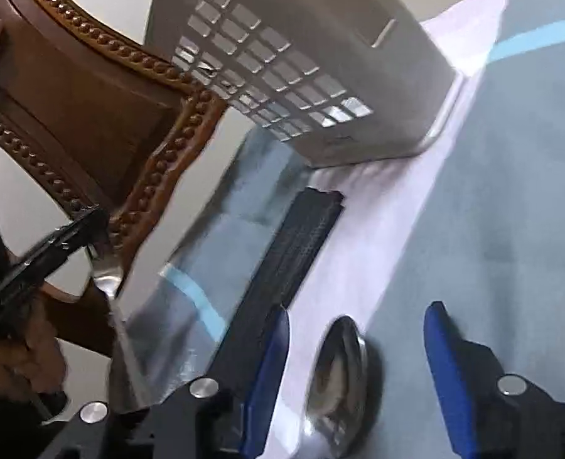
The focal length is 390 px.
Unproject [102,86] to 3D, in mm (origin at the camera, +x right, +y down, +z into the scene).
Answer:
(-187, -137, 341)

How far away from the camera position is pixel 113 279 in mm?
266

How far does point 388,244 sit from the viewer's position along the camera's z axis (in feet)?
0.64

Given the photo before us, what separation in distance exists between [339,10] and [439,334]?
0.14m

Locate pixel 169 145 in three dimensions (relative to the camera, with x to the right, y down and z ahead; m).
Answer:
(-0.113, -0.079, 0.361)

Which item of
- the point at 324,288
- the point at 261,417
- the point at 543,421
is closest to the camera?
the point at 543,421

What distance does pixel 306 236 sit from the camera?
0.26 meters

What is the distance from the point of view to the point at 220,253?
0.39m

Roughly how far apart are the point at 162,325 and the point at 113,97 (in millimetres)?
229

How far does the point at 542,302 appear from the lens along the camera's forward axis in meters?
0.10

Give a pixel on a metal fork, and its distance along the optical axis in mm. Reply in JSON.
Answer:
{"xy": [105, 277], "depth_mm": 265}

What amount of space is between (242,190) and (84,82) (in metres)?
0.20

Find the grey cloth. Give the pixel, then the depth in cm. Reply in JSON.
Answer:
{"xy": [523, 217], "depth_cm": 12.4}

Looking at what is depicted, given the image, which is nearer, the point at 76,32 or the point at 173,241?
the point at 76,32

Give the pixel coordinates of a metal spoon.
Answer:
[334, 385]

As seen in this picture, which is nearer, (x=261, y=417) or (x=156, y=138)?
(x=261, y=417)

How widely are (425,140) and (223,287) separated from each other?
0.23 m

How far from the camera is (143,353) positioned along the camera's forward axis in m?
0.37

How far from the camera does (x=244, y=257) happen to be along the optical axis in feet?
1.13

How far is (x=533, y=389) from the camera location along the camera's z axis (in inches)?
2.60
